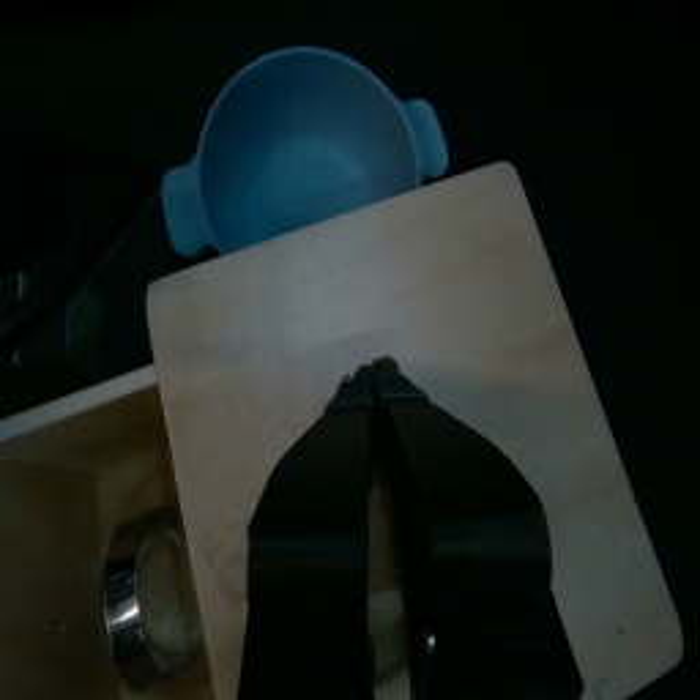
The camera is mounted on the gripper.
Tell me the distance from the camera to the surface at (258, 531). I need it in millimeters. Digits only. Answer: 72
The surface at (501, 509) — depth in millimeters? Digits only. Answer: 73
Depth of the surface at (455, 559) from the viewer in millimeters? Digits only. Answer: 70
